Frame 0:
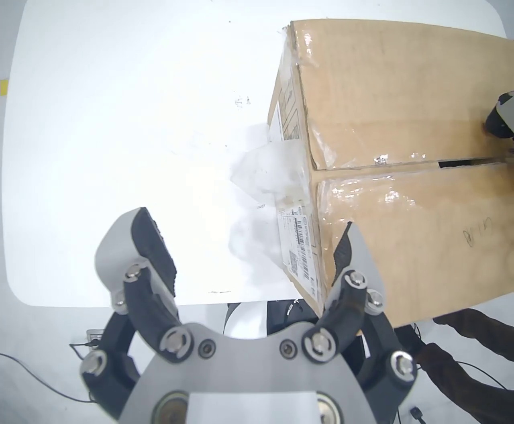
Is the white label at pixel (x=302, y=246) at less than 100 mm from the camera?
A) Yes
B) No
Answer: B
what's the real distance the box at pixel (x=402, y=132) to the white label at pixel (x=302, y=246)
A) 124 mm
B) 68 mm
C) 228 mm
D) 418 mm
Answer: A
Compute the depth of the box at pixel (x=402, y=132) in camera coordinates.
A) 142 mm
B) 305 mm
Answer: A
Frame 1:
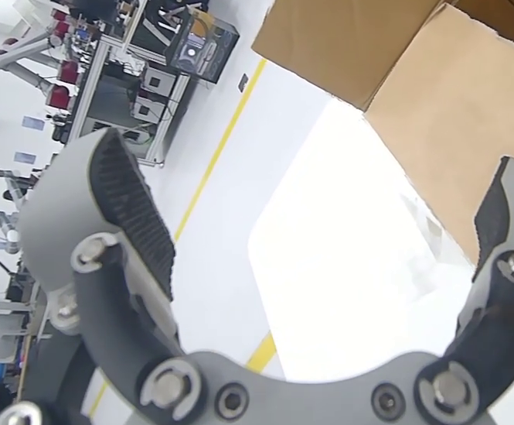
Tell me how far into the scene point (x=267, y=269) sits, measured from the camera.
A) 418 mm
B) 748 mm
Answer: B
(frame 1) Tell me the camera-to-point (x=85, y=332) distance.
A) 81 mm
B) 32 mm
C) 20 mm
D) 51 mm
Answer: A
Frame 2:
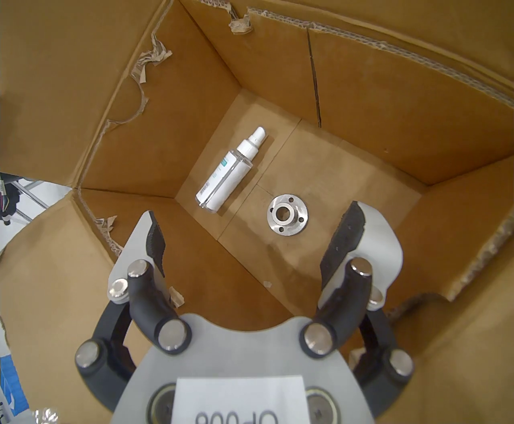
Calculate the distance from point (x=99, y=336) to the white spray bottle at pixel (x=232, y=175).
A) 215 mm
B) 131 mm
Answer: A
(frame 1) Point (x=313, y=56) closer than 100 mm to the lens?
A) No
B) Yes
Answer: A
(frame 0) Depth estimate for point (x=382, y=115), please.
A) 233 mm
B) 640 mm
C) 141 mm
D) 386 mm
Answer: C
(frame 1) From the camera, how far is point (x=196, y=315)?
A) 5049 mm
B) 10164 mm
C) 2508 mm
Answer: C
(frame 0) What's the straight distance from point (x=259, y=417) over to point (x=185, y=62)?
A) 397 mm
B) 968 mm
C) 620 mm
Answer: A
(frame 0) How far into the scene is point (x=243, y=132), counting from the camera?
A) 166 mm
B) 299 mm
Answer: B
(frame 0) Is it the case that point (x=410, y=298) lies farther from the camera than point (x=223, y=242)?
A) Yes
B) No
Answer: B
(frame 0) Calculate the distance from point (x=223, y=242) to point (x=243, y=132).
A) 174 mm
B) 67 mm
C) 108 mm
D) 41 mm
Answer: A
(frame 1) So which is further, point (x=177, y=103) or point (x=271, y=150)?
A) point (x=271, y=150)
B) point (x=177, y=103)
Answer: B
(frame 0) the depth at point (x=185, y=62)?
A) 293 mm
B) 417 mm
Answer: A
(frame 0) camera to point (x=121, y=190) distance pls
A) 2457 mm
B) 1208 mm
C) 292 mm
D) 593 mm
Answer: C
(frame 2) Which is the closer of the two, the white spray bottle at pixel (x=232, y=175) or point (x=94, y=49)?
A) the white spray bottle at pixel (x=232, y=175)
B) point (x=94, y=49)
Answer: B
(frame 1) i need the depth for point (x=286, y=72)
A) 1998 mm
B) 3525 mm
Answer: A
